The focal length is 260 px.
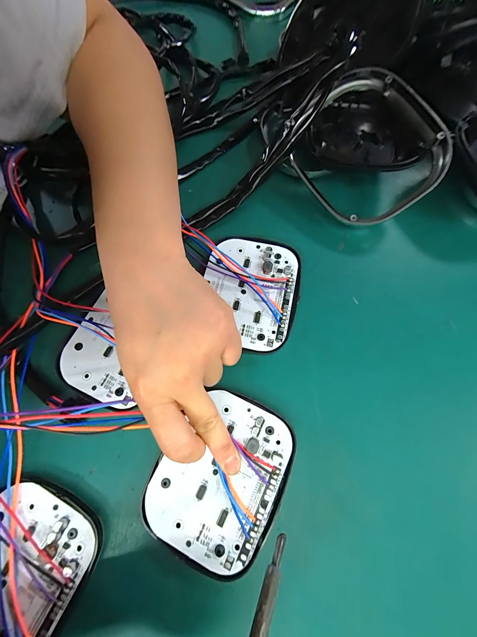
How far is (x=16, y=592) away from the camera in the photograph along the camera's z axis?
0.16m

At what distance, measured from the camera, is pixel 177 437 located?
0.15 metres

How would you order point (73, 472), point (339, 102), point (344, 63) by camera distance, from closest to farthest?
1. point (73, 472)
2. point (344, 63)
3. point (339, 102)

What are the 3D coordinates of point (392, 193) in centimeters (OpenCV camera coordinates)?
(16.8, -13.6, 28.0)

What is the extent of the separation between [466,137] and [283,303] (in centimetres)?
24.7

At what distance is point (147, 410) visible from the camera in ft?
0.49

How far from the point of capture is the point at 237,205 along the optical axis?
0.872 ft

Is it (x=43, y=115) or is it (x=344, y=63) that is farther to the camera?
(x=344, y=63)

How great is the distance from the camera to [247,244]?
24.9cm

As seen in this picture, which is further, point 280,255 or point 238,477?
point 280,255

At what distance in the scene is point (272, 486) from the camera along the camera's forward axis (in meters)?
0.18

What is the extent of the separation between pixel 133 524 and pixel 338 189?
13.94 inches

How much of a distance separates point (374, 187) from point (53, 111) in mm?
301

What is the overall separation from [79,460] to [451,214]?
0.40 m

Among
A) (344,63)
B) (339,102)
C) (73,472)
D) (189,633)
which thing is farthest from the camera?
(339,102)

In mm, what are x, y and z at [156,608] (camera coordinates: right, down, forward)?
(-53, 188, 167)

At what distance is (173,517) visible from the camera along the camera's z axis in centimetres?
17.6

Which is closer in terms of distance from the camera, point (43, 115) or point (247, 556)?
point (247, 556)

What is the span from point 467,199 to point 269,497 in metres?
0.32

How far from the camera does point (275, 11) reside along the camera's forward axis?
1.305 ft

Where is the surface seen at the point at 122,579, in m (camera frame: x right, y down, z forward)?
(-0.078, 0.175, 0.173)

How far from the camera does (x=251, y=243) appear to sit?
0.816 ft
